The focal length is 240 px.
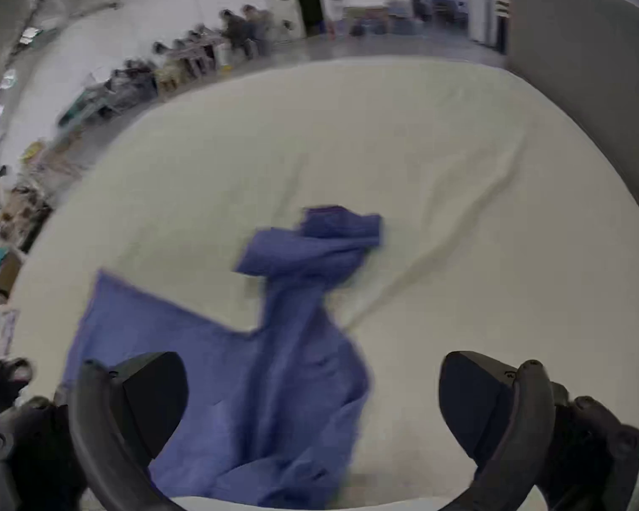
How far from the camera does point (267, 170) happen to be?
1.207 feet

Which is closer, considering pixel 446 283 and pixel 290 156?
pixel 446 283

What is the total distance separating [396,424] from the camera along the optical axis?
167 millimetres

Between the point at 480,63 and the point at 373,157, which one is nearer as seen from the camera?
the point at 373,157

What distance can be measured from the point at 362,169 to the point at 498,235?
0.211m

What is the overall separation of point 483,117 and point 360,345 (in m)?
0.534

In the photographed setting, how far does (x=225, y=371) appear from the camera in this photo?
205 millimetres

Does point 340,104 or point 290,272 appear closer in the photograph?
point 290,272

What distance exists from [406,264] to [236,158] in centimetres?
35.4

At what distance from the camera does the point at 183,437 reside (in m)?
0.173

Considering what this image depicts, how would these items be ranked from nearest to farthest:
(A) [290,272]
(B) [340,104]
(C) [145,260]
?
(A) [290,272], (C) [145,260], (B) [340,104]

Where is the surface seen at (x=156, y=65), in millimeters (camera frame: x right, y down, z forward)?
(-3199, -3719, 2947)

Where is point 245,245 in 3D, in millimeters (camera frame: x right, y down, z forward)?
(-92, -12, 289)

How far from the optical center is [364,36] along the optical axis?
11.769 ft

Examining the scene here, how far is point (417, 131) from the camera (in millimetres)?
376

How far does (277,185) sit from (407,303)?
0.795 ft

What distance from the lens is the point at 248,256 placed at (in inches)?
10.88

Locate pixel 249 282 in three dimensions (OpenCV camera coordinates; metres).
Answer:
(-0.079, 0.031, 0.261)

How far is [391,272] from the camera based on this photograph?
9.56 inches

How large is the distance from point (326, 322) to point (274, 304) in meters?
0.057

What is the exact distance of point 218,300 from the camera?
0.829 ft

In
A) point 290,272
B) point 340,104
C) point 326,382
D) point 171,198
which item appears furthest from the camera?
point 340,104

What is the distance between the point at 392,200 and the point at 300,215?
0.395 feet
